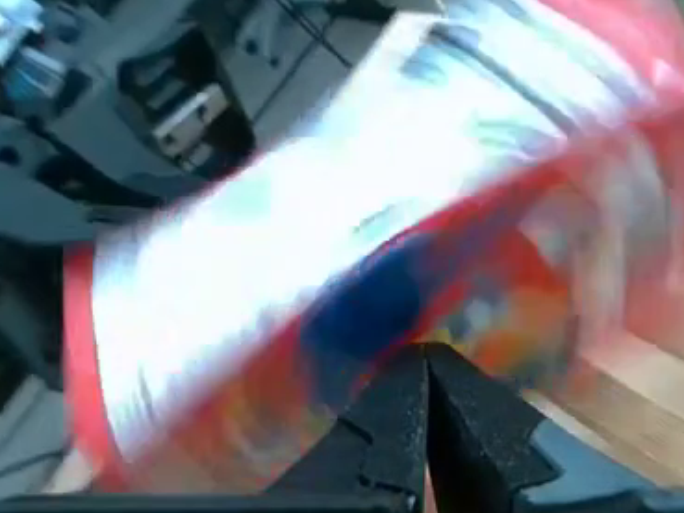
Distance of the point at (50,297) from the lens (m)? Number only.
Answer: 0.159
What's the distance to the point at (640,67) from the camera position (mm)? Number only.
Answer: 93
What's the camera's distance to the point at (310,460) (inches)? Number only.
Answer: 2.5
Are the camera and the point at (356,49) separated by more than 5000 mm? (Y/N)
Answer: N
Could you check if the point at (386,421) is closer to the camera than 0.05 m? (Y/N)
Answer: N
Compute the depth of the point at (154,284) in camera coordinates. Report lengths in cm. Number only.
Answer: 10.6
